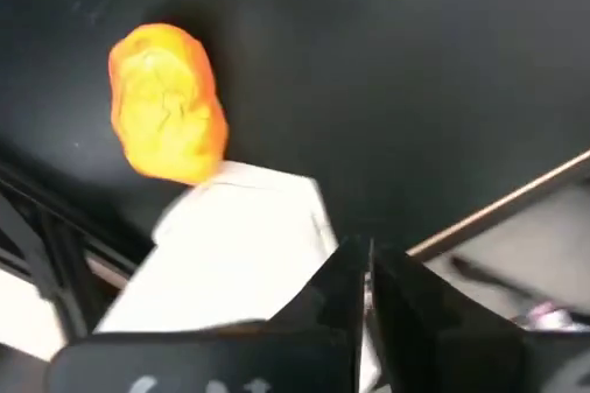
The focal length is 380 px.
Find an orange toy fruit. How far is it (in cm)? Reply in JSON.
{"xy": [168, 113], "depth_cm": 18.4}
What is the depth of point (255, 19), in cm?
21.4
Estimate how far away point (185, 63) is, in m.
0.178
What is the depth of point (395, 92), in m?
0.249
